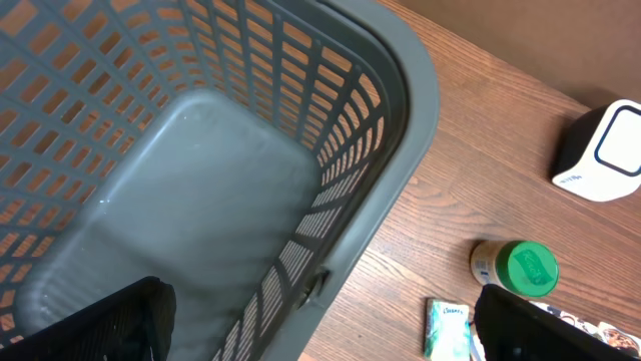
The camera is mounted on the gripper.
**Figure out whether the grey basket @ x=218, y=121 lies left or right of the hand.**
left

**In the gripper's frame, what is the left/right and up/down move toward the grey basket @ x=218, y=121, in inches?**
left by 5.4 inches, then down by 1.9 inches

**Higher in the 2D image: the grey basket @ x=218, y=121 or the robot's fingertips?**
the grey basket @ x=218, y=121

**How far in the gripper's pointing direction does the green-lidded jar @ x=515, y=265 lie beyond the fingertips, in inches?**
roughly 9.1 inches

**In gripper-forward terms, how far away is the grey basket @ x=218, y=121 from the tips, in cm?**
roughly 35.6 centimeters

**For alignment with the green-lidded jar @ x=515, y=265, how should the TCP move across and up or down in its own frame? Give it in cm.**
right by 23.0 centimeters, then down by 18.6 centimeters

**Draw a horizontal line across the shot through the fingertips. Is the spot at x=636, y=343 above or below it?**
below

